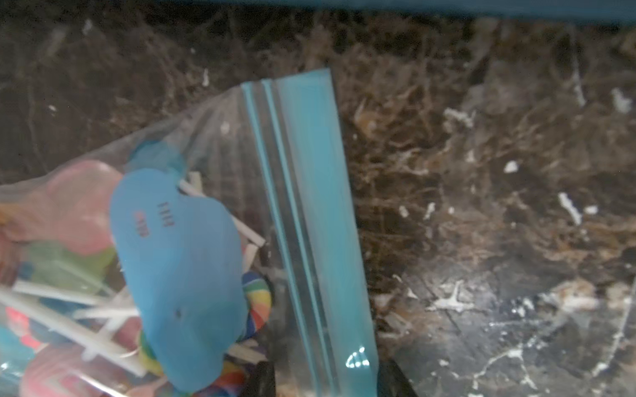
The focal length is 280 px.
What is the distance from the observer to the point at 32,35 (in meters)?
0.087

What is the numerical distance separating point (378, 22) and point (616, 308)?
0.106 metres

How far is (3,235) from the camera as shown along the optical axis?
80 millimetres

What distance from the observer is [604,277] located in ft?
0.264

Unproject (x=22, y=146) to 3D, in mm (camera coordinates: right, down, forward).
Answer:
(-95, -15, 94)

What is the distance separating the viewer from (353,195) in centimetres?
8.5

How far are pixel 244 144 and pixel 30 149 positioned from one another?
0.234 ft

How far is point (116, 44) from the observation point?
85 millimetres

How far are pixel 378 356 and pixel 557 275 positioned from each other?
60mm

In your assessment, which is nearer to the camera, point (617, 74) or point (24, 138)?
point (617, 74)

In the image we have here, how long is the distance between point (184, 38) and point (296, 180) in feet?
0.157

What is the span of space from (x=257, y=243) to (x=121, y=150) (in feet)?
0.163

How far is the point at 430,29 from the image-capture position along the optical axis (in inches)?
2.95

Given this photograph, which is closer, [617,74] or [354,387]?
[617,74]

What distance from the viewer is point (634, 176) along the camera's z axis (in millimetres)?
75

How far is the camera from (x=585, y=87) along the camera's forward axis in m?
0.073

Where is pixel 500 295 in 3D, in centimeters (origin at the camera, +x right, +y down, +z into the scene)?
(5.7, 2.8, 8.5)

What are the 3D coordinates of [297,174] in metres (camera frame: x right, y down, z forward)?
(-0.006, -0.006, 0.085)

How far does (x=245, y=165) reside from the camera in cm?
8.7

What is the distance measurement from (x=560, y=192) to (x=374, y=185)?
0.170ft
